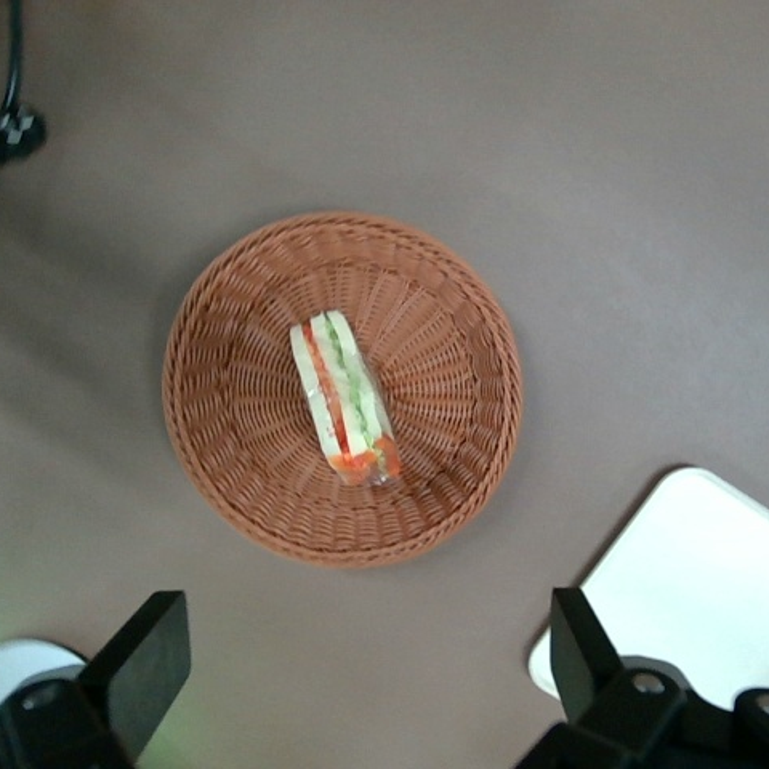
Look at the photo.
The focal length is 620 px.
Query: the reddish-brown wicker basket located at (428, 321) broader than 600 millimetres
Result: Nope
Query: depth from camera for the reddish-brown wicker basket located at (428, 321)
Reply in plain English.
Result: The distance from the camera to the reddish-brown wicker basket located at (428, 321) is 533 millimetres.
